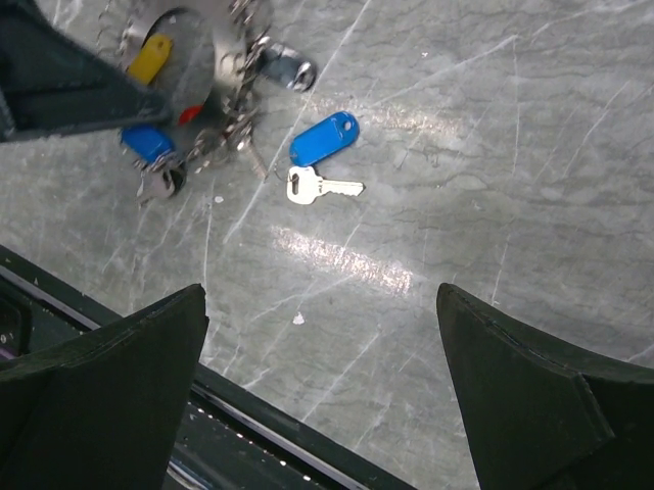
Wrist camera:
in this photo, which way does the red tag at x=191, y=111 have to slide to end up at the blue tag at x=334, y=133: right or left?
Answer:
right
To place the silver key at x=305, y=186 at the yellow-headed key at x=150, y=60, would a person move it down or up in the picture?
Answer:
up
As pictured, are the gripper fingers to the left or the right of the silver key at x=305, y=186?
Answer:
right
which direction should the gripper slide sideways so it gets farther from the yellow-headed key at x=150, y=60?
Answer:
right
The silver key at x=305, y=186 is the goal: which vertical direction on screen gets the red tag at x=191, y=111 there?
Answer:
down
